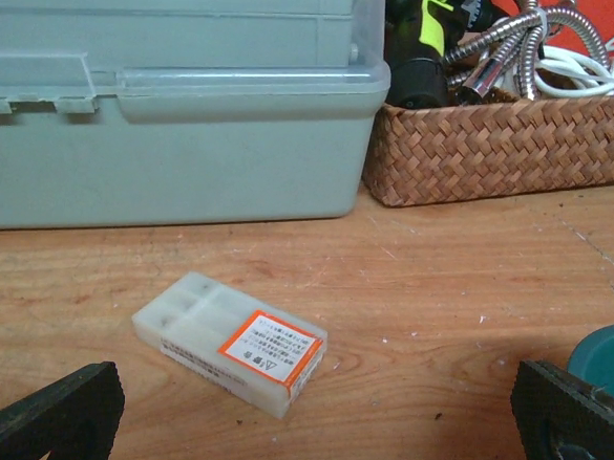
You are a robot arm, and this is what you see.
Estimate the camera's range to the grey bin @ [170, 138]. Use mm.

267 millimeters

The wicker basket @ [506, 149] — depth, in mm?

325 millimeters

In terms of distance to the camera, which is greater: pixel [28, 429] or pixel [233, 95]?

pixel [233, 95]

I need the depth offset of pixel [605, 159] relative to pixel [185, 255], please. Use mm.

56 millimeters

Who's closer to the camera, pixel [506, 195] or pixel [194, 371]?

pixel [194, 371]

